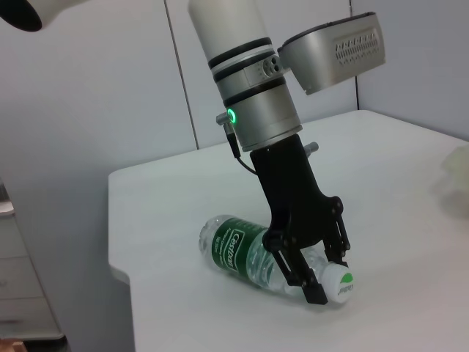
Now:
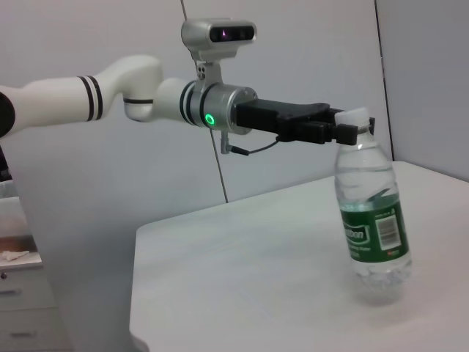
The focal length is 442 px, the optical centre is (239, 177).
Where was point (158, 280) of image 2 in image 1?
[133, 218]
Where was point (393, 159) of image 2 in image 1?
[358, 108]
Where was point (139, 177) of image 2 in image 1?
[110, 122]
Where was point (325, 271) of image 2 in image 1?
hidden
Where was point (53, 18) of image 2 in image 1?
out of view
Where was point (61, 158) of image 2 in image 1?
[30, 102]
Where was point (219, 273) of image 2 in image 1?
[192, 211]
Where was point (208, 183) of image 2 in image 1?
[179, 129]
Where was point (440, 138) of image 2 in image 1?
[401, 87]
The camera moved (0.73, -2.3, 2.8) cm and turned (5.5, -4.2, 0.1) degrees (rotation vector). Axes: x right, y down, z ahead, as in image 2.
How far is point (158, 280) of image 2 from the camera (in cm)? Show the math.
Match in image 1: (133, 218)
Lens distortion: small
Corrected for the turn = (133, 218) rotated by (-5.5, 4.2, -0.1) degrees = (166, 261)
Shift in y = 261 − 280 = -19 px
Pixels from centre = 261 − 177 = 84 px
Depth = (focal length × move down − pixels from centre × move ahead) ÷ shift = (442 × (-2.3) − 84 × 2.8) ÷ (-19) = (-1016.6 − 235.2) ÷ (-19) = -1251.8 ÷ (-19) = 65.9 cm
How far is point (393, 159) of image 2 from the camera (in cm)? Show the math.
Match in image 1: (358, 108)
Lens distortion: small
Corrected for the turn = (358, 108) rotated by (-5.5, 4.2, -0.1) degrees = (392, 150)
Shift in y = 150 − 159 = -9 px, too small to triangulate
Estimated depth ≈ 104.3 cm
